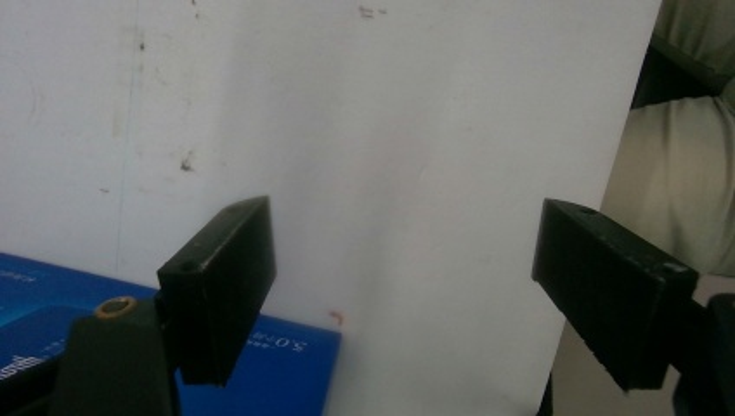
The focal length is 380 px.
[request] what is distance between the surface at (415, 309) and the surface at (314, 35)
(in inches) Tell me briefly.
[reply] The distance of the surface at (415, 309) from the surface at (314, 35) is about 7.0 in.
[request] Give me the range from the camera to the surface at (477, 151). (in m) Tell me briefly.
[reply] The surface at (477, 151) has a depth from the camera of 0.225 m.
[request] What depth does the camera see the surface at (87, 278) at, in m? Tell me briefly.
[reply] The depth of the surface at (87, 278) is 0.241 m.
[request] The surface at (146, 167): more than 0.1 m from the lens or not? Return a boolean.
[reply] true
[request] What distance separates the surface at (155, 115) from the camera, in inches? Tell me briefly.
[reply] In camera coordinates, the surface at (155, 115) has a depth of 9.1 in.
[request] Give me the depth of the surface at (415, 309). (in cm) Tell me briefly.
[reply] The range from the camera to the surface at (415, 309) is 24.1 cm.
